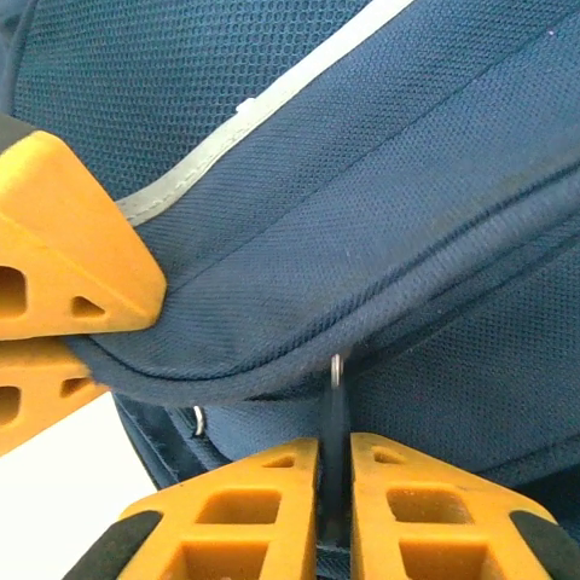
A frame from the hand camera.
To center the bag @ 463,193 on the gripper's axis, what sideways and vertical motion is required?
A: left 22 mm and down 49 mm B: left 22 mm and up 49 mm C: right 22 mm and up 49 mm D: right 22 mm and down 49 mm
C: right 22 mm and up 49 mm
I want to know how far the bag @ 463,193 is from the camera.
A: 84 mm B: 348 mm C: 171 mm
A: 84 mm
